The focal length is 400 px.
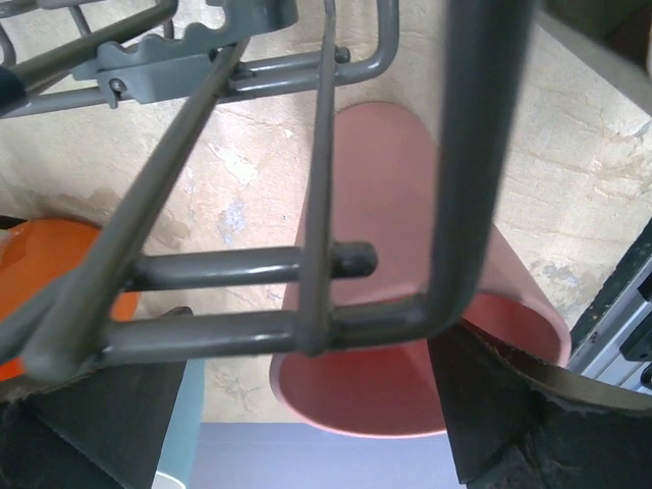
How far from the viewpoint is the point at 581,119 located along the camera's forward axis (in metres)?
0.20

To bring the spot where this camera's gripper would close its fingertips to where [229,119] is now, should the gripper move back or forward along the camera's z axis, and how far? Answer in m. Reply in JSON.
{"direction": "forward", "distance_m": 0.048}

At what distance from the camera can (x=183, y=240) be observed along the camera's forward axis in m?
0.25

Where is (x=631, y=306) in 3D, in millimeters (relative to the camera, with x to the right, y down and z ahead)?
(237, 46, 309)

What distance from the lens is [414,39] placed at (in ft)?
0.56

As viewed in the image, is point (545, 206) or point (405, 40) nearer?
point (405, 40)

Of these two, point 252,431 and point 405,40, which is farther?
point 252,431

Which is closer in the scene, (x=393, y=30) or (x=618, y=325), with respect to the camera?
(x=393, y=30)

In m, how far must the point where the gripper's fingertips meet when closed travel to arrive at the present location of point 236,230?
0.12

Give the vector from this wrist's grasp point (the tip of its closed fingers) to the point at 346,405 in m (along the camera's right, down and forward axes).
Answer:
(0.014, 0.035, 0.001)

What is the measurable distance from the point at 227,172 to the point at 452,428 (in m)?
0.17

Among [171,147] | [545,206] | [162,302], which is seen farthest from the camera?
[162,302]

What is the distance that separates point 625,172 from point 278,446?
419 millimetres

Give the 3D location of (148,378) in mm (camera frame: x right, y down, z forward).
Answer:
(-51, 36, 109)

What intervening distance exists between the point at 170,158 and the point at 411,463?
0.47 metres

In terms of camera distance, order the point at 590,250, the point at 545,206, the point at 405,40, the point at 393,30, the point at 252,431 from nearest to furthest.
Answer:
1. the point at 393,30
2. the point at 405,40
3. the point at 545,206
4. the point at 590,250
5. the point at 252,431

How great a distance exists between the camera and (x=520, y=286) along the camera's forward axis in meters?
0.10

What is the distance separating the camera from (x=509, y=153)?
21.1 centimetres

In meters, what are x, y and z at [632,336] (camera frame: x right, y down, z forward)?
(0.248, 0.073, 0.323)

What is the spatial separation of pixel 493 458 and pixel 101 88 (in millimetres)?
132

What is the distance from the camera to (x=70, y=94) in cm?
10.5

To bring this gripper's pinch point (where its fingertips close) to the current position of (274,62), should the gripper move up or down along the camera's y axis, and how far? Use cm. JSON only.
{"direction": "up", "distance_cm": 7.0}

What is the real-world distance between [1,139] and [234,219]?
12.4 cm

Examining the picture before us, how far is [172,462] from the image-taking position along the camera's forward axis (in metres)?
0.25

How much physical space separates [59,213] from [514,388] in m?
0.26

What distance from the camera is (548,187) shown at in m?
0.23

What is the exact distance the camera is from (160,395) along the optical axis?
118mm
